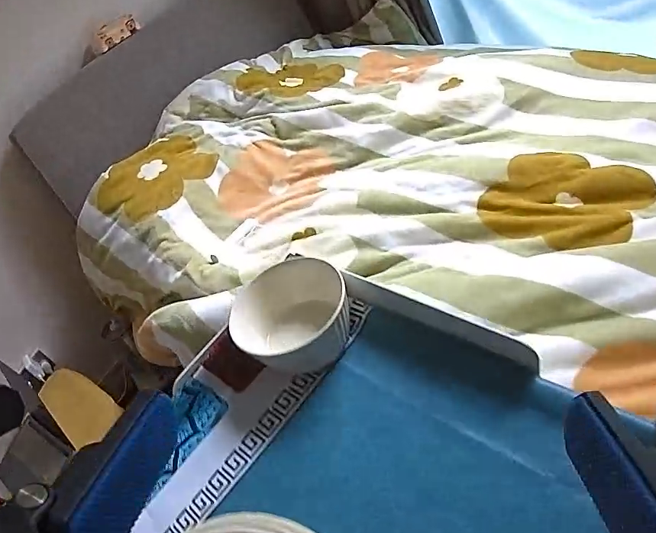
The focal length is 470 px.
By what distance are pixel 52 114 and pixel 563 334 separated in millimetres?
1327

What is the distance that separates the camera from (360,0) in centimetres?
150.3

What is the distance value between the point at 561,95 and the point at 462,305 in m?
0.567

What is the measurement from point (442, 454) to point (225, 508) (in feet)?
0.617

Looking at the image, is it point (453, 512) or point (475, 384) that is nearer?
point (453, 512)

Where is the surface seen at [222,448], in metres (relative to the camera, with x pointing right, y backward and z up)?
(-0.098, -0.402, -0.165)

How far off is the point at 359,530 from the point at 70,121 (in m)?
1.287

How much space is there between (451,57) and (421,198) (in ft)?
1.792

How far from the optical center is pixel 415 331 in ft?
1.334

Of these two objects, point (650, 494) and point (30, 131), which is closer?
point (650, 494)

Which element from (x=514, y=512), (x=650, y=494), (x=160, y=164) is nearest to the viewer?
(x=650, y=494)

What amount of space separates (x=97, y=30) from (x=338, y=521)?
1.501 m

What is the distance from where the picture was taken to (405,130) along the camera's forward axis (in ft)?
3.171

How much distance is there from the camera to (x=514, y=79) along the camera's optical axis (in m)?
0.924

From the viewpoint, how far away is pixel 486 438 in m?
0.316

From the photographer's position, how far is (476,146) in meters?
0.848

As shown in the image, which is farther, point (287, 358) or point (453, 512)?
point (287, 358)

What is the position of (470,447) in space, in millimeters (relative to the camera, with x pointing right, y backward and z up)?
(102, -317, -133)

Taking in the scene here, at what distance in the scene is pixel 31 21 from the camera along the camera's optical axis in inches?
43.08

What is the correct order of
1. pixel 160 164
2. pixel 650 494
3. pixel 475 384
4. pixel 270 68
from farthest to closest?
pixel 270 68
pixel 160 164
pixel 475 384
pixel 650 494

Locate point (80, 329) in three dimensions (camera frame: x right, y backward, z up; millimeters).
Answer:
(-820, -1401, -205)

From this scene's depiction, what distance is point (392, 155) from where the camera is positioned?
943 mm

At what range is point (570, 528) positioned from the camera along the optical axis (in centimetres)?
24.6
